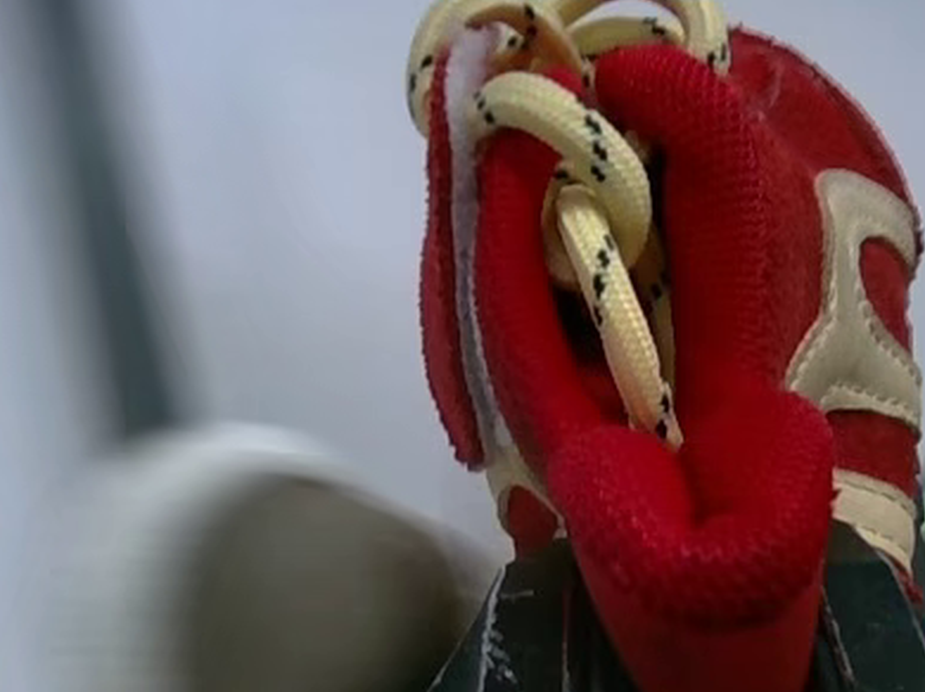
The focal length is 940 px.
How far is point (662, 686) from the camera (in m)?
0.06
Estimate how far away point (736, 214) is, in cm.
7.2
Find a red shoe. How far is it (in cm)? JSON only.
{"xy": [783, 212], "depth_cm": 7.6}
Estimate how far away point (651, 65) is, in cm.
7.6
